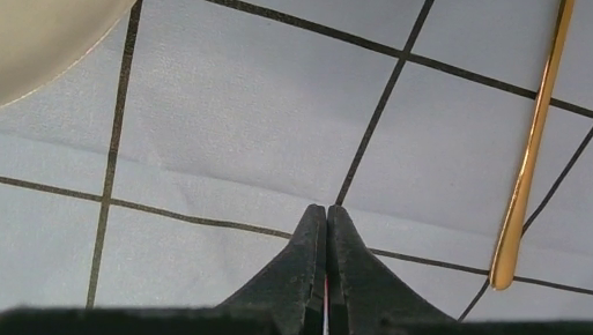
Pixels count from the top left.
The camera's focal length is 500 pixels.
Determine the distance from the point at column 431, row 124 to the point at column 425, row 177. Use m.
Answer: 0.023 m
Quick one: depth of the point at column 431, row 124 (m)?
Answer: 0.173 m
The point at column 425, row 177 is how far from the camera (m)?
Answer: 0.186 m
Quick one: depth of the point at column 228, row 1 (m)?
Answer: 0.147 m
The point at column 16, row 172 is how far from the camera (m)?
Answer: 0.176 m
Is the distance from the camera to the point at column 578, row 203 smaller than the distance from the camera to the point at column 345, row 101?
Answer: No
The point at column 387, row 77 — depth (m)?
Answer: 0.163 m
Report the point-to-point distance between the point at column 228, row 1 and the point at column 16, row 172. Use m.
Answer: 0.095 m
